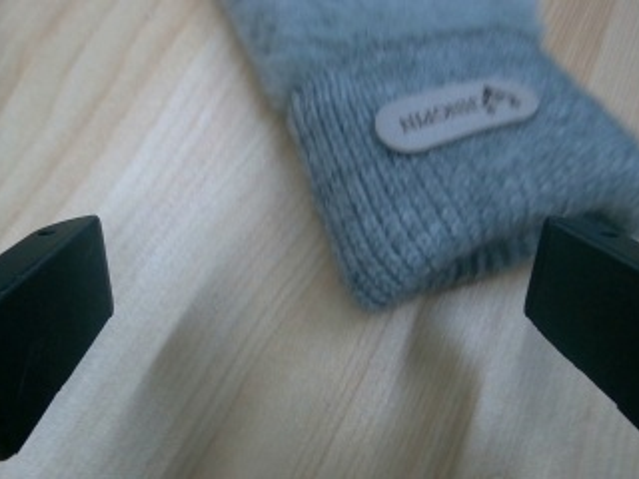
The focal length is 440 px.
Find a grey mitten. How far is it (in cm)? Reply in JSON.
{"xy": [460, 144], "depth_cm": 9.7}
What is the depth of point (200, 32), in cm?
15.8
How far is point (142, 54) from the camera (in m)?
0.153
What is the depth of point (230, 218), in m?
0.128
